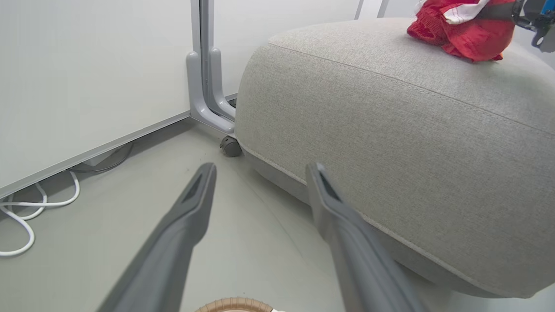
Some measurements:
the spot at (49, 121) distance from the spot at (254, 186) (inches)	17.0
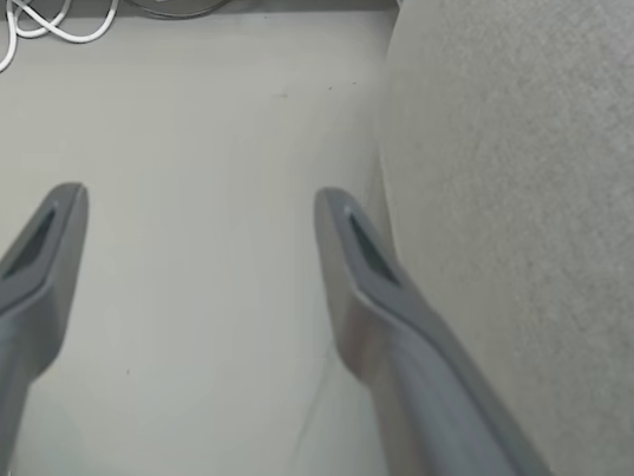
the spot at (437, 98) distance from the spot at (471, 135) (inches)	1.9
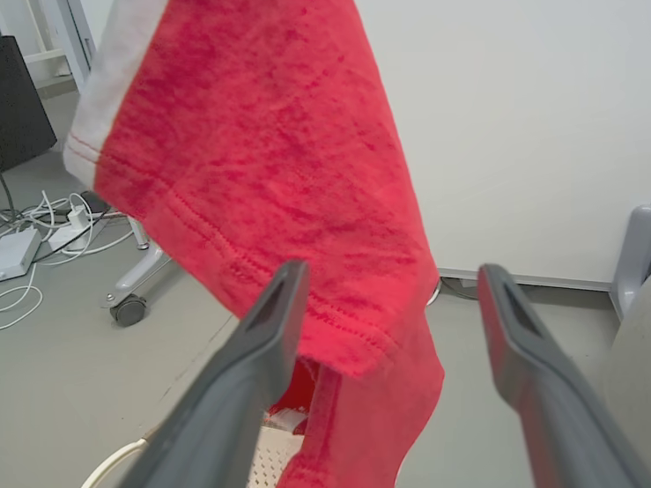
the spot at (177, 74) distance from the spot at (555, 297) (inches)	34.0
